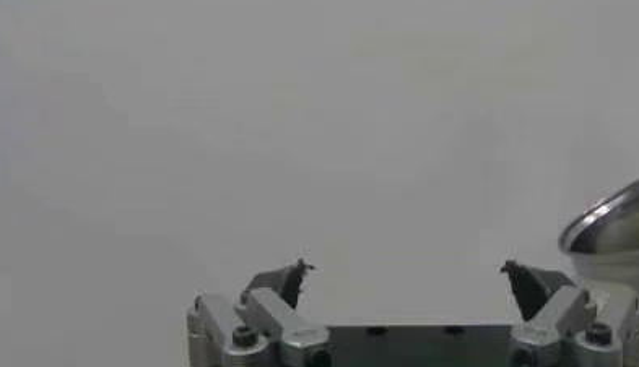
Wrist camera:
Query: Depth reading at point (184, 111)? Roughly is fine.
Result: ~67 cm.
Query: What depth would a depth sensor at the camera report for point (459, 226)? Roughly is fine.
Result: ~66 cm.
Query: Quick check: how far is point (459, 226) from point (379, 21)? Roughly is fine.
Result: ~27 cm.
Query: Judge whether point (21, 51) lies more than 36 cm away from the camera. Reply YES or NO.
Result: YES.
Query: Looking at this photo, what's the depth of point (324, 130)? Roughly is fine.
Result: ~66 cm.
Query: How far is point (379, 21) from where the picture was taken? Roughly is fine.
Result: ~65 cm.
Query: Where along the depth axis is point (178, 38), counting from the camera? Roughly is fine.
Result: ~66 cm.
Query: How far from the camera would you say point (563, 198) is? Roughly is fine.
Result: ~65 cm.
